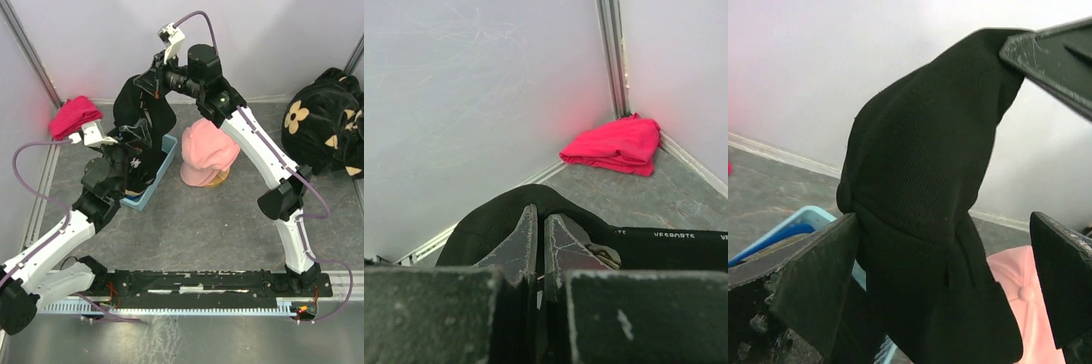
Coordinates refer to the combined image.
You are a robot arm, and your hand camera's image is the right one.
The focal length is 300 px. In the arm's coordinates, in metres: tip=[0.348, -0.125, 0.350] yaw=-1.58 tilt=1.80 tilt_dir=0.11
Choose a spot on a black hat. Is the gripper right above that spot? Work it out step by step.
Black hat: at (920, 189)
Where the gripper would land: (943, 219)
Offset right in the image ≈ -0.019 m
Offset up in the image ≈ -0.005 m, ignoring height (the point only appears above the landing spot because of the viewpoint)
Image right, in the arm's axes = (cos(yaw), sin(yaw)) = (cos(-1.58), sin(-1.58)) = (-0.009, -1.000)
Image up, in the arm's axes = (-sin(yaw), cos(yaw)) = (1.000, -0.009)
Move = offset right × image right + offset up × image up = -0.019 × (-0.009, -1.000) + (-0.005) × (1.000, -0.009) = (-0.005, 0.019) m
Goal = tip + move = (0.348, -0.125) + (-0.005, 0.019) = (0.343, -0.106) m
Length of the move = √((-0.005)² + 0.019²) = 0.01965 m
Lined up (within 0.02 m)? 0.01965 < 0.02, so yes
